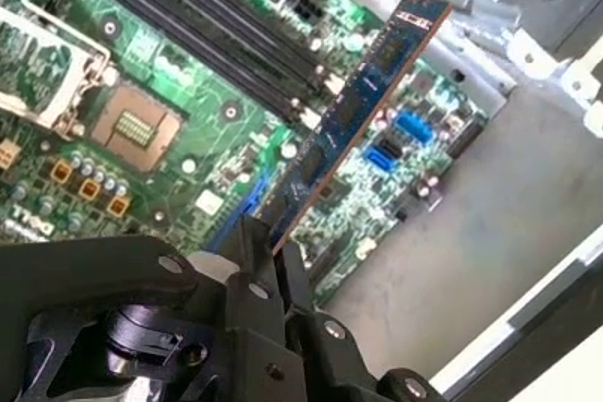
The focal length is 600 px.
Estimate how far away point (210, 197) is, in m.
0.349
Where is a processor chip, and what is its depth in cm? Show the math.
Pixel: (135, 128)
Edge pixels: (105, 108), (169, 148)
Size in pixels = sqrt((169 - 105)^2 + (148 - 108)^2) = 75 px
Physical size ≈ 4.0 cm
Depth = focal length * physical size / size in pixels = 600 * 4.0 / 75 = 32.0 cm
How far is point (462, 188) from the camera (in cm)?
32.0
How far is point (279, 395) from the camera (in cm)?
8.7
